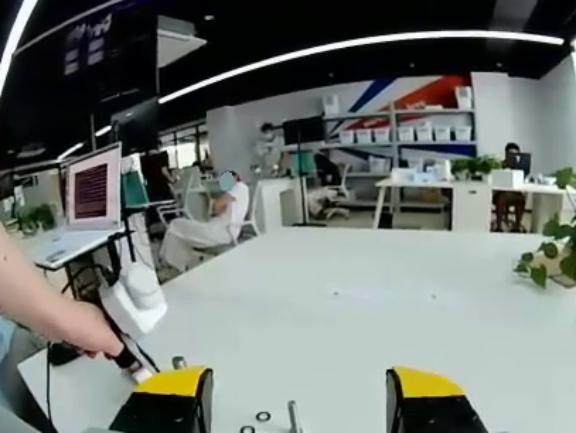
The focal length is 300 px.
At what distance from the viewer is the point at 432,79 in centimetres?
463.5

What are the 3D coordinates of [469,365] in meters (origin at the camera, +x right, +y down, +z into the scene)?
(0.263, 0.210, 0.334)

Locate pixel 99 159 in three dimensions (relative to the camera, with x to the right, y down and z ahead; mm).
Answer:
(-568, -185, 767)

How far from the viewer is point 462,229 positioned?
8.585 ft

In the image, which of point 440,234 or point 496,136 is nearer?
point 440,234

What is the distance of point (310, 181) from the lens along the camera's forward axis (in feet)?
16.755

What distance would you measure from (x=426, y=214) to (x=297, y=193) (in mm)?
2148

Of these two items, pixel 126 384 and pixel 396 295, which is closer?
pixel 126 384

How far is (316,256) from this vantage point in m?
0.907

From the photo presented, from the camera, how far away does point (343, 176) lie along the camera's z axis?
4.980 m

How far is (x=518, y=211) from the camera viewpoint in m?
2.951

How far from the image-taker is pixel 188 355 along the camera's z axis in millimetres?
444

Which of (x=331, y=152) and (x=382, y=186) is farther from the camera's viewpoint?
(x=331, y=152)

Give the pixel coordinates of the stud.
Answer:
[177, 362]

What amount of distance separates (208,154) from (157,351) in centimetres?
624.1

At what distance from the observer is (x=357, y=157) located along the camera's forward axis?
5606 mm

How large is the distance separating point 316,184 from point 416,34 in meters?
2.965

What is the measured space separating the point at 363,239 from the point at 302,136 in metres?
3.408
